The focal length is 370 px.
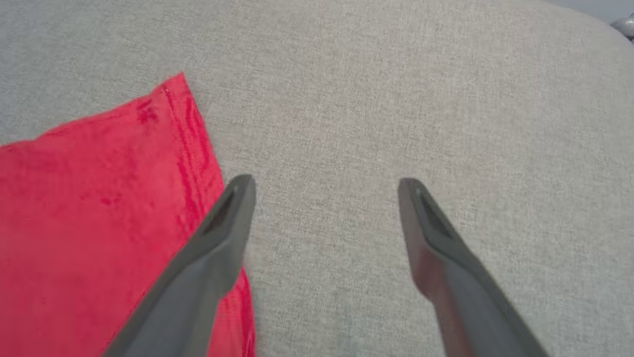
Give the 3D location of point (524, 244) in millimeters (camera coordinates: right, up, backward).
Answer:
(139, -44, -249)

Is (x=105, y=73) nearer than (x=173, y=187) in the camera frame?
No

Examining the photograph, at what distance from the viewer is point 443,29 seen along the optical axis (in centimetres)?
32.3

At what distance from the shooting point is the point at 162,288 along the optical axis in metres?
0.071

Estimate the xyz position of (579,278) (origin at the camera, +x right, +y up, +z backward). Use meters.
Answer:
(0.173, -0.066, -0.245)

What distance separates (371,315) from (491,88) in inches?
8.05

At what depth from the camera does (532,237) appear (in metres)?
0.252

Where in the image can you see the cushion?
[431, 79]

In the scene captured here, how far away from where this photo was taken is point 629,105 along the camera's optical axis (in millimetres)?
311

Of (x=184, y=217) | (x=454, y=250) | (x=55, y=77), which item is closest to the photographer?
(x=454, y=250)

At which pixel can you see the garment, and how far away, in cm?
(24,237), 22.2 cm

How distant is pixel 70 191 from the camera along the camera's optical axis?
233 mm

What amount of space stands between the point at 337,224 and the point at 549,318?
14.4 cm

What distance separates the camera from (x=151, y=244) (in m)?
0.224

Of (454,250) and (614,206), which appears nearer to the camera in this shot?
(454,250)

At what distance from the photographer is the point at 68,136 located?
9.66 inches

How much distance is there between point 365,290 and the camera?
228 mm

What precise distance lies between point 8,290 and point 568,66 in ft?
1.490

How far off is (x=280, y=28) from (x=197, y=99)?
97mm
